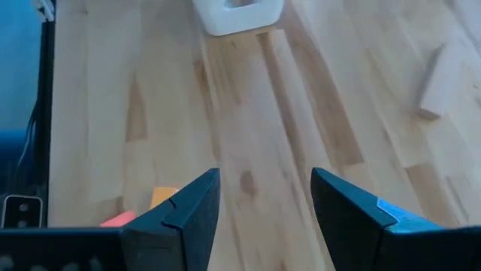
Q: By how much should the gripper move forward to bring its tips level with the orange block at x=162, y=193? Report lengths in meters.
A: About 0.155 m
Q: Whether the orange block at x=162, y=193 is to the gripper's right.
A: No
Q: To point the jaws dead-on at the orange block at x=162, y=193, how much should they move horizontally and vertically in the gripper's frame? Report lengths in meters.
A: Left: 0.111 m, then down: 0.111 m
